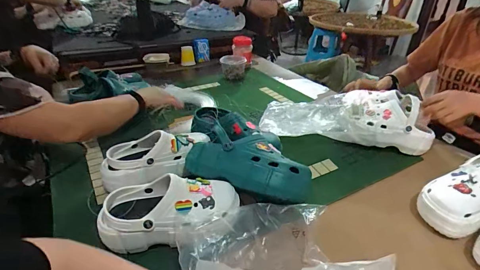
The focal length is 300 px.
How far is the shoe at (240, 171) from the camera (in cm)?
63.5
